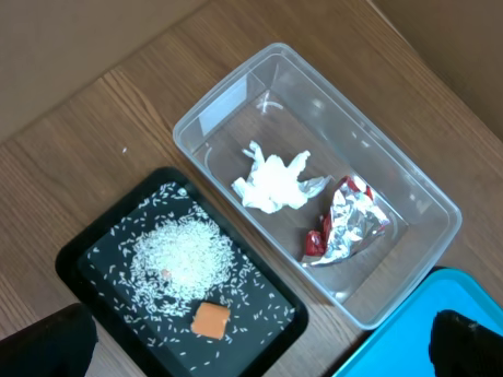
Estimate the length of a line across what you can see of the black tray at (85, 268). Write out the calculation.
True size ≈ 19.9 cm
Opposite edges: (122, 348), (243, 239)
Apparent size = √((243 − 122)² + (348 − 239)²) = 163 px
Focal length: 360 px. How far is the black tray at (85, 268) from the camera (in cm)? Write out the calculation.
Distance = focal length × true size ÷ apparent size = 360 × 19.9 ÷ 163 = 44.0 cm
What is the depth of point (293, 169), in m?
0.464
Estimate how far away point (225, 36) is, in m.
0.538
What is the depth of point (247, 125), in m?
0.513
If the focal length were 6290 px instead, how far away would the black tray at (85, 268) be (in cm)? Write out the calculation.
Distance = focal length × true size ÷ apparent size = 6290 × 19.9 ÷ 163 = 767.9 cm
